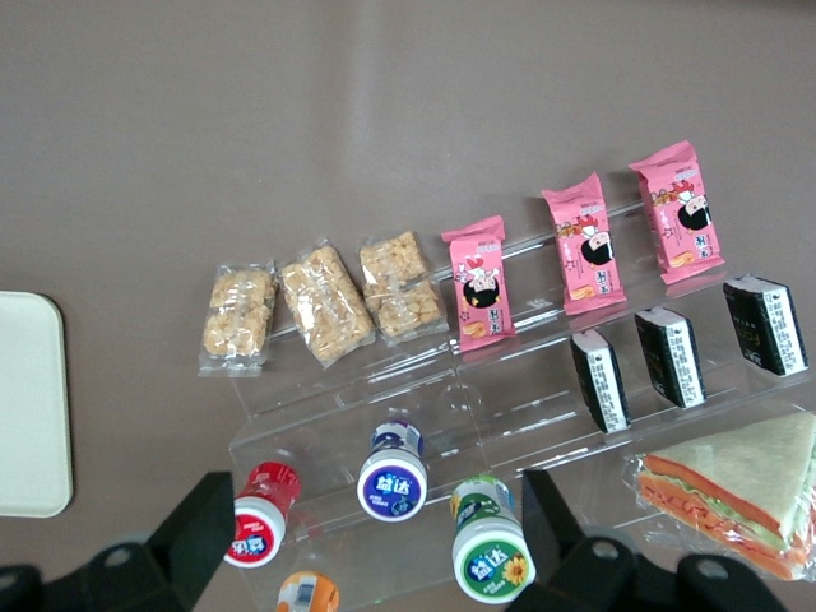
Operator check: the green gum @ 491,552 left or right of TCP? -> Right for the green gum @ 491,552.
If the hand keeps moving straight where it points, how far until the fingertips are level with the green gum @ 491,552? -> The green gum @ 491,552: 6.0 inches.
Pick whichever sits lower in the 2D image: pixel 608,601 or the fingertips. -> In the 2D image, pixel 608,601 appears lower than the fingertips.
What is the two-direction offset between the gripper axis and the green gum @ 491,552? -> It's 2.4 inches right and 5.1 inches down in the gripper's frame.
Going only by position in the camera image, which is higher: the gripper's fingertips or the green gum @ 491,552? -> The gripper's fingertips are higher in the camera image.
